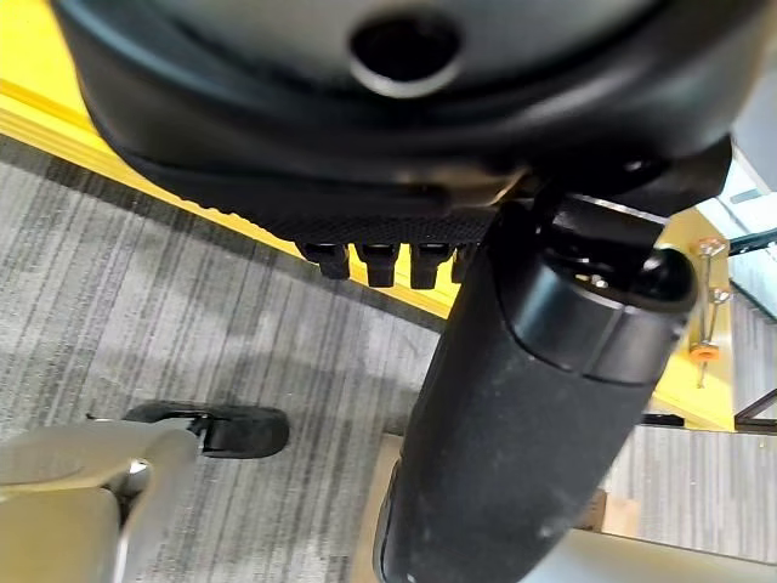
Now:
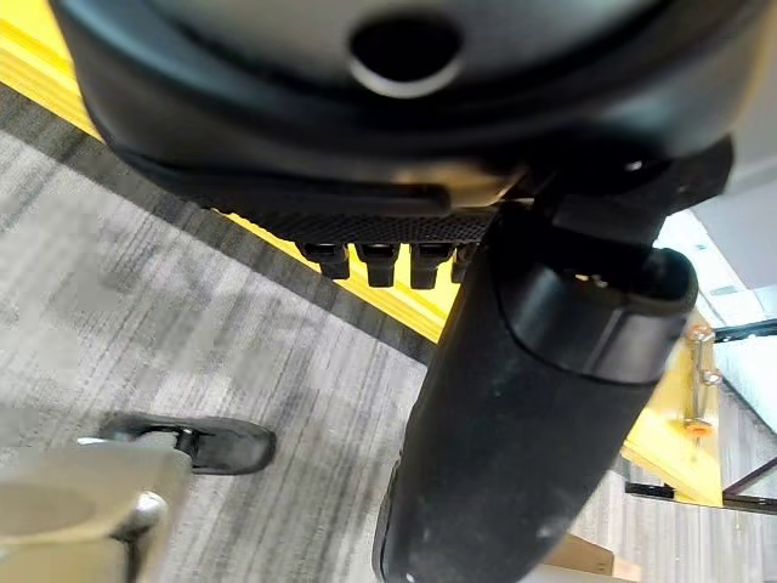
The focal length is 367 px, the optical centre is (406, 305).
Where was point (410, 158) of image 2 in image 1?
on the gripper
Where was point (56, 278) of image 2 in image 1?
out of view
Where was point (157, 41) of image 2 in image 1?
on the gripper
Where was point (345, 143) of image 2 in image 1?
on the gripper
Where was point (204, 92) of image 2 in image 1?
on the gripper
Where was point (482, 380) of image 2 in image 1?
on the gripper
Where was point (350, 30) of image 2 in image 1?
on the gripper
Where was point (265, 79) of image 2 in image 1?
on the gripper
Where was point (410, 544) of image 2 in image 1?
on the gripper
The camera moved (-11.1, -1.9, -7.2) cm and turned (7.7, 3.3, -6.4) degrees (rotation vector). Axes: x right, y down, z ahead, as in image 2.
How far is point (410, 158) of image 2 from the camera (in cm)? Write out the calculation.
Same point in image 1: it moves with the camera, so can't triangulate
Depth by eye ≈ 5.2 cm
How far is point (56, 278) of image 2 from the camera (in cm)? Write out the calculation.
Same point in image 1: out of view, so can't triangulate
Depth by eye ≈ 46.7 cm
